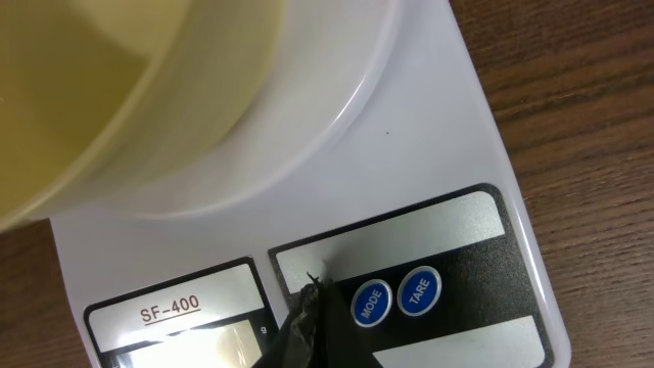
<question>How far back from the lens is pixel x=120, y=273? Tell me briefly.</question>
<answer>Estimated at 0.113 meters.</answer>
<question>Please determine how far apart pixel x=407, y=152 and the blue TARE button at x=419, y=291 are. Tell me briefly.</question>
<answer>About 0.040 meters, straight-line.</answer>
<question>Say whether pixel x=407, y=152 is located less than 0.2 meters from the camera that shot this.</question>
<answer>Yes.</answer>
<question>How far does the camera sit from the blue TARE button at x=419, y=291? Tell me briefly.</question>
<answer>Depth: 0.095 meters.</answer>
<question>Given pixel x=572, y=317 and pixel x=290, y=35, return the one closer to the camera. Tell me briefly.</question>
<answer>pixel x=290, y=35</answer>
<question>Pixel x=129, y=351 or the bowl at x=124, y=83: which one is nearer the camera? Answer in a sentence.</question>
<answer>It's the bowl at x=124, y=83.</answer>
